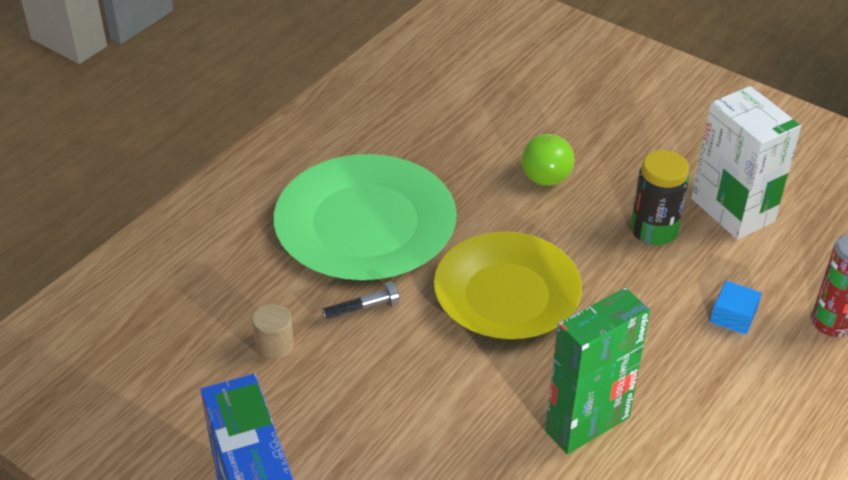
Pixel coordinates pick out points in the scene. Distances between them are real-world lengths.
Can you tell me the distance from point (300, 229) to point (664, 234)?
1.555 feet

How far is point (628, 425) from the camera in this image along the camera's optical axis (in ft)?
4.80

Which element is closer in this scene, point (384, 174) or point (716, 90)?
point (384, 174)

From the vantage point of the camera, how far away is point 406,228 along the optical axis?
168.6 centimetres

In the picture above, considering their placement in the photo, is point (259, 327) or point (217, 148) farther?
point (217, 148)

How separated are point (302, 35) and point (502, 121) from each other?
4.700 ft

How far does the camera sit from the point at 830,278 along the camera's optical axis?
1.51 metres

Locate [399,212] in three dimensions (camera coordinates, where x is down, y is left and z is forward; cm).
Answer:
(-3.7, 3.3, 170.8)

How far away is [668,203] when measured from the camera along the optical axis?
161.2cm

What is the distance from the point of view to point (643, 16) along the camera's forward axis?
3247mm

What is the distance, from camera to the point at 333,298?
1.60 meters

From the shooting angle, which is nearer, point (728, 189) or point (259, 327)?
point (259, 327)

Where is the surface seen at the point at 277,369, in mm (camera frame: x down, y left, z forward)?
(154, 174, 1519)

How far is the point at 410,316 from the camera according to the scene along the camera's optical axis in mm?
1581

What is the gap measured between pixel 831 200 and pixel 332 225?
26.69 inches

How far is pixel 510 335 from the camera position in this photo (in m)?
1.53

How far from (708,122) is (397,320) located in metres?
0.47
